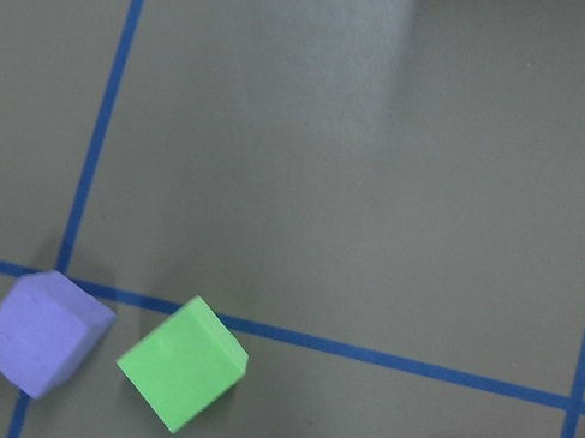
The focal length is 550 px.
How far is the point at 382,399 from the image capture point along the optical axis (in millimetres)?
402

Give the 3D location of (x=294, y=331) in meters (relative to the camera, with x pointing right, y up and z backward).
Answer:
(0.002, -0.082, -0.406)

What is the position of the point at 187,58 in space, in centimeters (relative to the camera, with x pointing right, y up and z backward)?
(-7.8, 12.1, -40.9)

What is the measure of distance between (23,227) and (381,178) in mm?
266

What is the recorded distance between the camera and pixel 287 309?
0.41m

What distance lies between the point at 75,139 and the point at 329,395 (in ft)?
0.87

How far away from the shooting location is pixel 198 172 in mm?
408

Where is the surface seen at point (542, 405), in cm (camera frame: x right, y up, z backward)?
(17.6, -13.1, -40.3)

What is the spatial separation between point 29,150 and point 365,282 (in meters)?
0.27

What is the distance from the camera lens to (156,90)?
1.335 ft

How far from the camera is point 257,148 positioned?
0.41 metres

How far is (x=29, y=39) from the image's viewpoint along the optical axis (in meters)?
0.41

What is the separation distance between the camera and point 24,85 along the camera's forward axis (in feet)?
1.33

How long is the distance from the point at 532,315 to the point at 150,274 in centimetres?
27.9

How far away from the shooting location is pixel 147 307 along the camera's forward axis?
1.307 ft

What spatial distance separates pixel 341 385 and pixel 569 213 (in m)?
0.21

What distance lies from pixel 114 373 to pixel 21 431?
0.08 metres

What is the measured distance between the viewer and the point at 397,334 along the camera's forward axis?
409 mm
